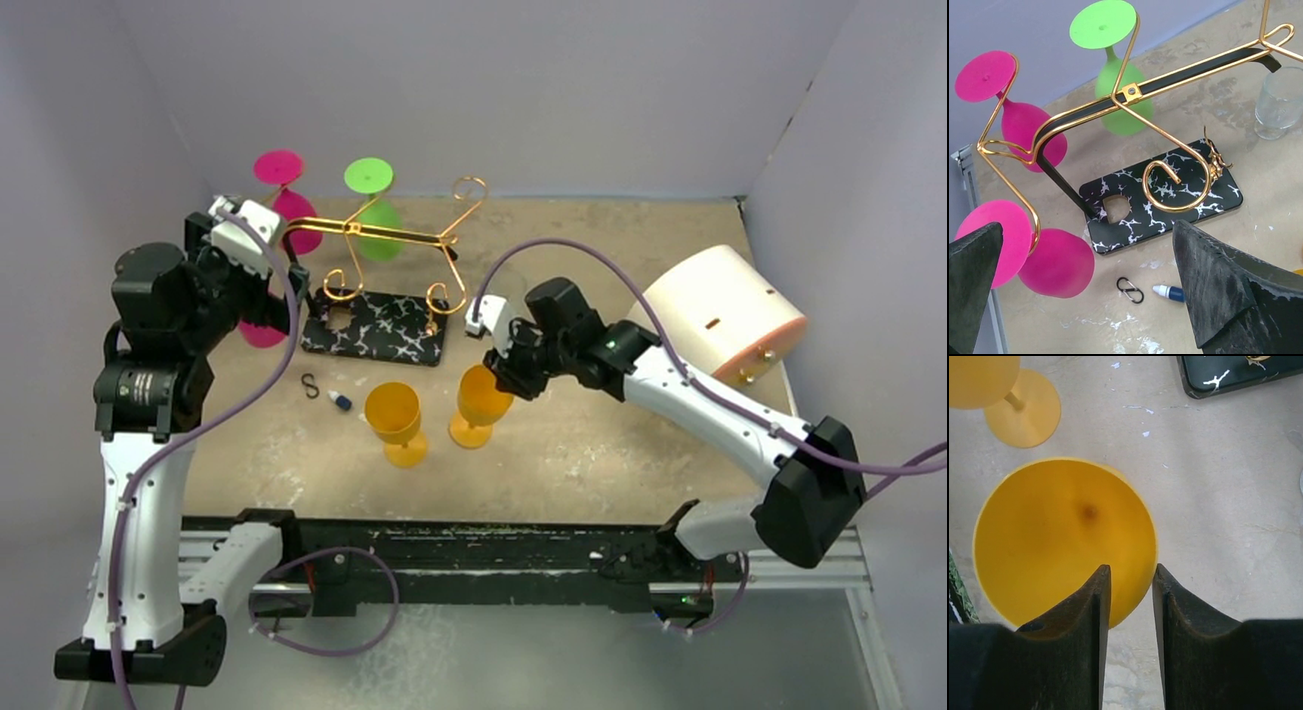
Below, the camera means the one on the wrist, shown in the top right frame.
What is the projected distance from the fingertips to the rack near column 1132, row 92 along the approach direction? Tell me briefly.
Close to 166mm.

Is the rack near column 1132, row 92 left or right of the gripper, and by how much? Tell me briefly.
Around 39mm to the right.

